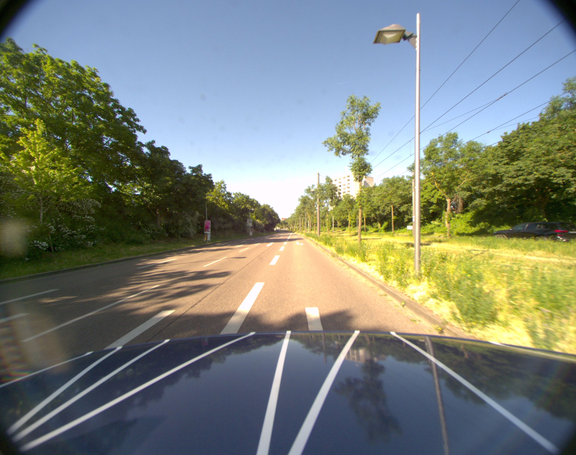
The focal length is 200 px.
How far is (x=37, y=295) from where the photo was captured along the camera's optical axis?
605 cm

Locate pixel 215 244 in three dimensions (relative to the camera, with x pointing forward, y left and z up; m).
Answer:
(25.40, 9.27, -1.83)

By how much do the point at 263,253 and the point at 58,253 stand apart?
1183 cm

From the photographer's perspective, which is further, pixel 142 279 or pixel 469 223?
pixel 469 223

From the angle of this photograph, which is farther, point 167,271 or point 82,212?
point 82,212

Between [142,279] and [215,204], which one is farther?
[215,204]

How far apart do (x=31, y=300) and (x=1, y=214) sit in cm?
940

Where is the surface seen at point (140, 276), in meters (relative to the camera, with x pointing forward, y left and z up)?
(7.96, 5.86, -1.85)

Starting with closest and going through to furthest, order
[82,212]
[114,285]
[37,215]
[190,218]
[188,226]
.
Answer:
[114,285] → [37,215] → [82,212] → [188,226] → [190,218]

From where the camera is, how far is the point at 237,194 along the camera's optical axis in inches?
1736

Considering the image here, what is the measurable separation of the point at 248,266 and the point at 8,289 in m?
8.10

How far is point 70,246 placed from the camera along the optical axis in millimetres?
12692

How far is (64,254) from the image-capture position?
39.0 feet

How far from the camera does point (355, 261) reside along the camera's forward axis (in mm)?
8022

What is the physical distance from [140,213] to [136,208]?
2.78 m

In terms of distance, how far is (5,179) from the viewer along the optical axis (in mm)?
11275

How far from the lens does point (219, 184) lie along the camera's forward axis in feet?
110

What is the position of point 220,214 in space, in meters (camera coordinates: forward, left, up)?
(34.65, 11.77, 2.66)

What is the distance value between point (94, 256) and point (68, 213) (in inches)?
206

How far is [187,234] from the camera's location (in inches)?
1057

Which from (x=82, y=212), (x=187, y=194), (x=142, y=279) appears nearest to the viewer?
(x=142, y=279)

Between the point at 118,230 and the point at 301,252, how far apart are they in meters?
15.8

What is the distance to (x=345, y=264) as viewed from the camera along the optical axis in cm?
825
